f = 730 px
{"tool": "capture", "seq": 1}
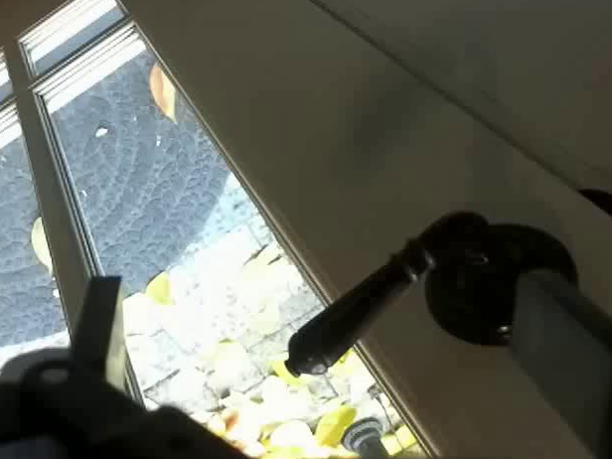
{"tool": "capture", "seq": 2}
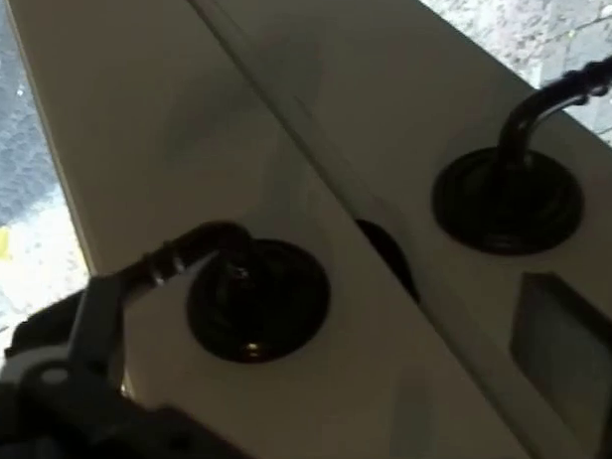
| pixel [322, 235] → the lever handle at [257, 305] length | 6.0cm |
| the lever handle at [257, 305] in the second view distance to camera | 33.6cm |
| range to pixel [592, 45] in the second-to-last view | 46.7cm |
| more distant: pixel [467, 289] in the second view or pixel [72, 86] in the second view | Pixel [72, 86] in the second view |
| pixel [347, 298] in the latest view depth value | 35.0cm |
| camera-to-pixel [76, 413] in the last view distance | 10.3cm |
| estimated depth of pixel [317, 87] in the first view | 55.0cm |
